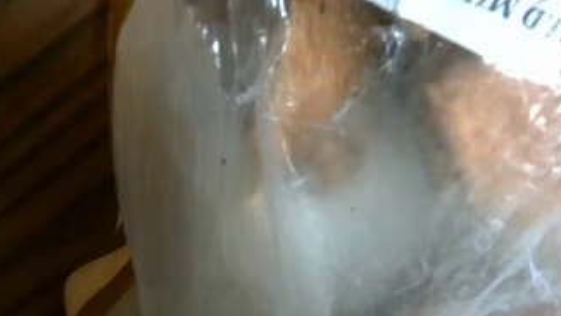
The distance from the camera to the spot at pixel x=247, y=66 is 8.8 centimeters.
Comparing how far the spot at pixel x=551, y=232 and the spot at pixel x=297, y=202 are from the camera, the nearer is the spot at pixel x=297, y=202.
The range from the camera to the spot at pixel x=102, y=21 is 7.9 centimeters.
In this image, the depth of the spot at pixel x=118, y=19 is roughly 7.9 centimeters.
The spot at pixel x=247, y=66 and the spot at pixel x=118, y=19 sit about 2.1 centimeters from each other.
The depth of the spot at pixel x=4, y=178 is 7.9 centimeters.
